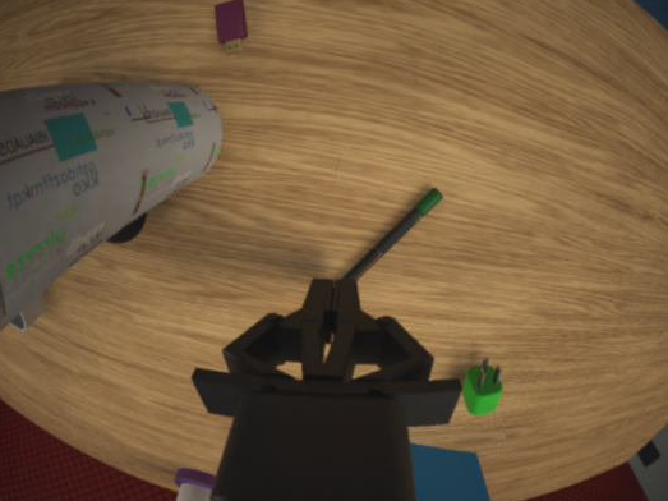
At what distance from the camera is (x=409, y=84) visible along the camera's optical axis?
13.2cm

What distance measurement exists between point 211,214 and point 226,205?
0.011 metres

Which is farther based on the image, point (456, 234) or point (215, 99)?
point (456, 234)

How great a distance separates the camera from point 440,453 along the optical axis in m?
0.268

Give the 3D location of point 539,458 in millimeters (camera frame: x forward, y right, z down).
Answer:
(317, 292, 308)

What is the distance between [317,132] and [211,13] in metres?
0.085

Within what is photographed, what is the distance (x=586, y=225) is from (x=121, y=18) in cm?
31.2

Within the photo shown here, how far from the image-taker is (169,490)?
39.7 centimetres

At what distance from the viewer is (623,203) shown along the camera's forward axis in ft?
0.492

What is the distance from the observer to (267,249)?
0.569 ft

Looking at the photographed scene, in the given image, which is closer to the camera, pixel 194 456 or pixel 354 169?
pixel 354 169

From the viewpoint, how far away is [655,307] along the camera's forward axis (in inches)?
7.57

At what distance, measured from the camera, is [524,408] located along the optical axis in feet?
0.809

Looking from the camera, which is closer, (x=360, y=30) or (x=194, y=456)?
(x=360, y=30)

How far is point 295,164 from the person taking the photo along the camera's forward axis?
15.2 centimetres

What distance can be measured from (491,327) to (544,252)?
6.5 cm

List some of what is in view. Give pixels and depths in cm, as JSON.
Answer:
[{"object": "plug", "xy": [480, 391], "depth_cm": 19.1}, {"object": "pencil", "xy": [395, 234], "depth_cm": 15.9}, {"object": "can", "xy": [58, 182], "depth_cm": 4.7}]

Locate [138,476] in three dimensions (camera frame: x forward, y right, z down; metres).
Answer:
(0.388, -0.360, 0.407)
